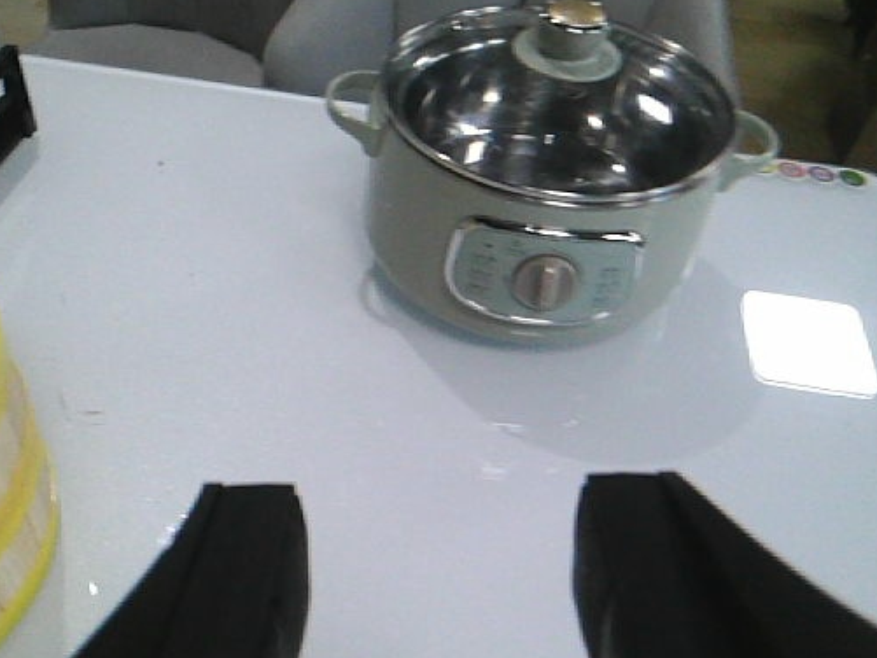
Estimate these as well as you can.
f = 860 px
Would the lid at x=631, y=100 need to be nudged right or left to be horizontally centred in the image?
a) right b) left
b)
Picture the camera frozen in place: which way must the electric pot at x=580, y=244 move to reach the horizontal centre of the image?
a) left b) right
a)
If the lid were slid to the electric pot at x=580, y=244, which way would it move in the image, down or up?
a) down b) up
a)
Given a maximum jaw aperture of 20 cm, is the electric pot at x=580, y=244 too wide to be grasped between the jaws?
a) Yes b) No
a)
